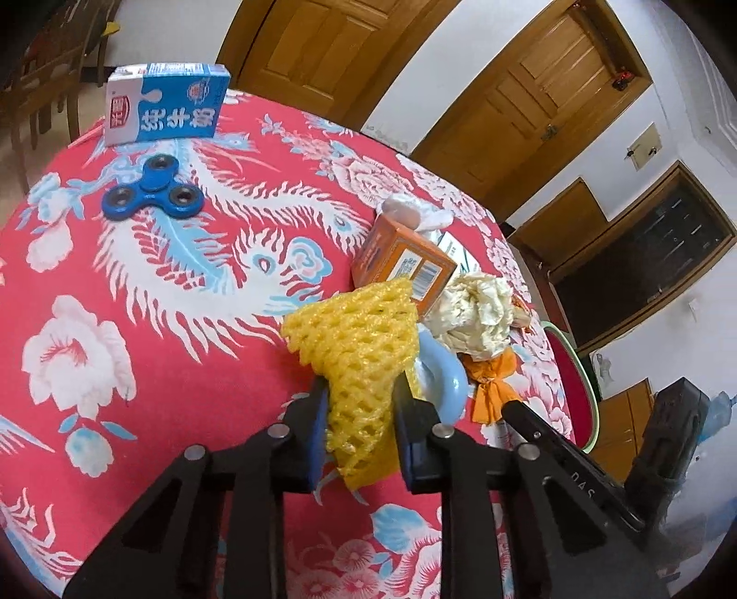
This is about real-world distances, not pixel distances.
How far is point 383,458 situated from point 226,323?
100 mm

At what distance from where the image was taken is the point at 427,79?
1168 millimetres

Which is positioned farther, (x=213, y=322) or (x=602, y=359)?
(x=602, y=359)

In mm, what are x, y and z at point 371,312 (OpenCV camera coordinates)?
(3, 3, 121)

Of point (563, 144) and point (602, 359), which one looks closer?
point (563, 144)

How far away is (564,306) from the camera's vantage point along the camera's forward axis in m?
2.30

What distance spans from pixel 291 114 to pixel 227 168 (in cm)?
16.5

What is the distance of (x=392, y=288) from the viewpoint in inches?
4.83

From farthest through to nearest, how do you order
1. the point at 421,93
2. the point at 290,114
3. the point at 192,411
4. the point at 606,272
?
the point at 606,272 → the point at 421,93 → the point at 290,114 → the point at 192,411

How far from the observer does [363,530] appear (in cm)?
11.0

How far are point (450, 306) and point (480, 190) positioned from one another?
90.62 inches

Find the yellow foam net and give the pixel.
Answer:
(359,341)

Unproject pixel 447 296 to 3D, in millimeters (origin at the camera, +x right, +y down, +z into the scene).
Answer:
(50, -5, 168)

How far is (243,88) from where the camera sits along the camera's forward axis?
1.32 m

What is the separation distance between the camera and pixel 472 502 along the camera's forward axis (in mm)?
50

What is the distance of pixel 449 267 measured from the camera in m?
0.16

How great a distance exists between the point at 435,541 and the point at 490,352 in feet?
0.42

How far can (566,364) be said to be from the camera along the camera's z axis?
1.483 feet
